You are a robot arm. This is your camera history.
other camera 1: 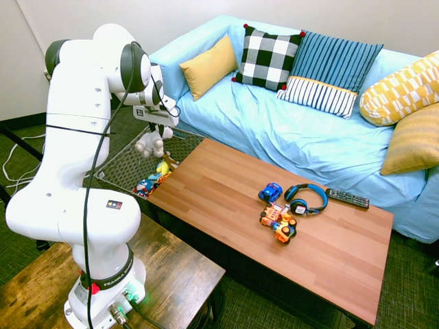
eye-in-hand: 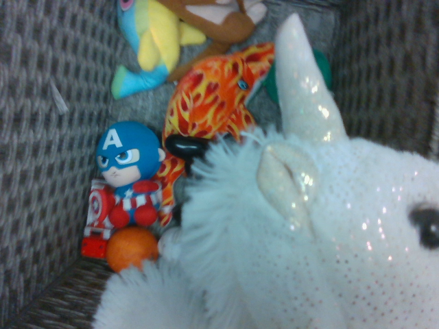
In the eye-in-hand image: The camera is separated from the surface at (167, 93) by 495 mm.
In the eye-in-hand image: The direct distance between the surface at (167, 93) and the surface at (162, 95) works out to 6 mm.
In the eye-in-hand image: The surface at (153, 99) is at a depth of 497 mm.
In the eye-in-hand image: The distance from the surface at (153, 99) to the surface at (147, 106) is 12 mm.
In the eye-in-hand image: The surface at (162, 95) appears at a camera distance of 496 mm.
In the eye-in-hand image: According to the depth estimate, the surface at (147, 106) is 499 mm from the camera.
